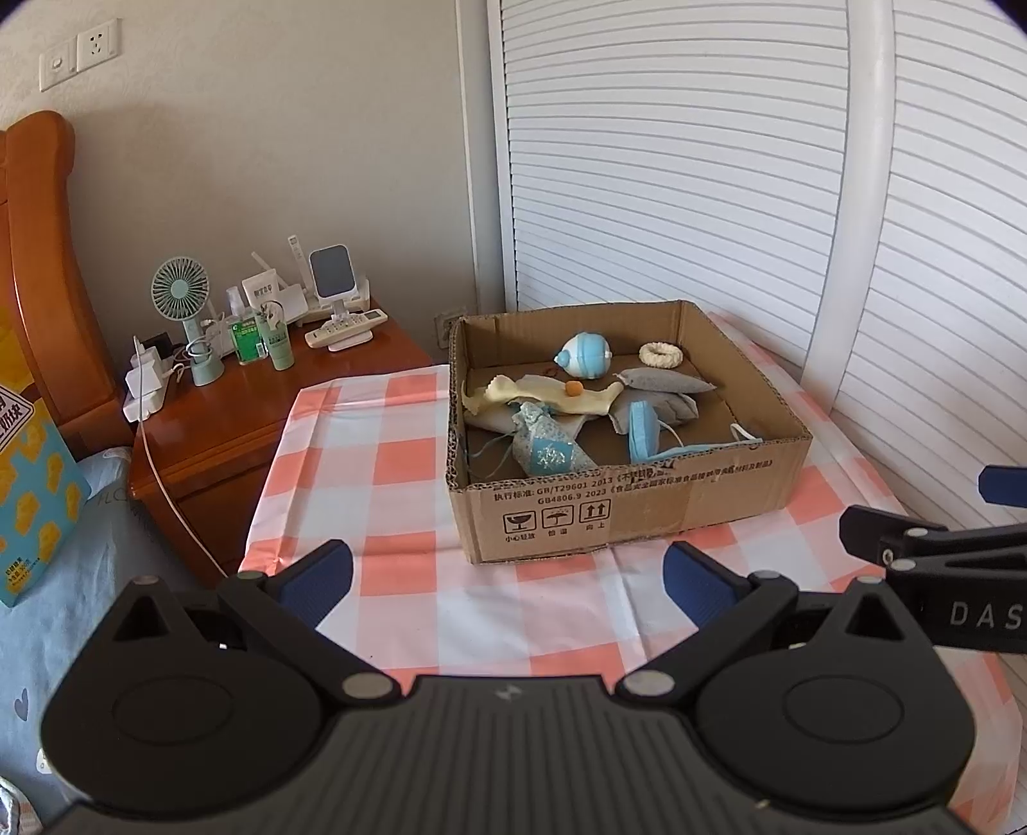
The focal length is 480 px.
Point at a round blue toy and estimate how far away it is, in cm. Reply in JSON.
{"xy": [586, 354], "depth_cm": 43.5}
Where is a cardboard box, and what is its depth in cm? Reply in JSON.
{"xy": [511, 514], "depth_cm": 28.5}
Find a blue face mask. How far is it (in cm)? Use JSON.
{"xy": [643, 427], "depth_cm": 33.0}
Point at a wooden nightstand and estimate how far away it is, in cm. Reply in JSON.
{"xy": [215, 436], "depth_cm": 54.7}
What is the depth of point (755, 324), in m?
0.545
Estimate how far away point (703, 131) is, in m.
0.481
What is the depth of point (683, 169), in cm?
53.8
